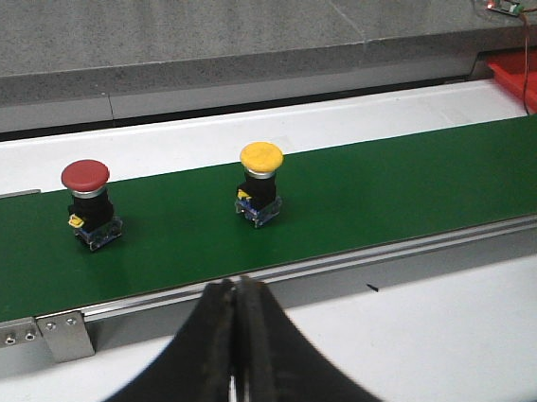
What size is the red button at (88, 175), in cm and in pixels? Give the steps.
Real span ~ 3.6 cm
Edge pixels: (62, 175), (108, 175)
Span in pixels = 108 - 62 = 46 px
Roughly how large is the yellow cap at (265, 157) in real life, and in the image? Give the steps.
Real span ~ 3.7 cm
Edge pixels: (241, 157), (282, 157)
Span in pixels = 282 - 241 = 41 px
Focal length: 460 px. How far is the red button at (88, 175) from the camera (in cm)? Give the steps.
Depth = focal length * real span / span in pixels = 460 * 3.6 / 46 = 36.0 cm
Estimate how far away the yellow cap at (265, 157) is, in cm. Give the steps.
Depth = focal length * real span / span in pixels = 460 * 3.7 / 41 = 41.5 cm
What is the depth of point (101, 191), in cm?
38.8
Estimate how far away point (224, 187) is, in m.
0.480
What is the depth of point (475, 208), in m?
0.459
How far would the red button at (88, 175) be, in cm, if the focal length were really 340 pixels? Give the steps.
Depth = focal length * real span / span in pixels = 340 * 3.6 / 46 = 26.6 cm
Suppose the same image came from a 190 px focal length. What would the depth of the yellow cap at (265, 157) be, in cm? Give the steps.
Depth = focal length * real span / span in pixels = 190 * 3.7 / 41 = 17.1 cm
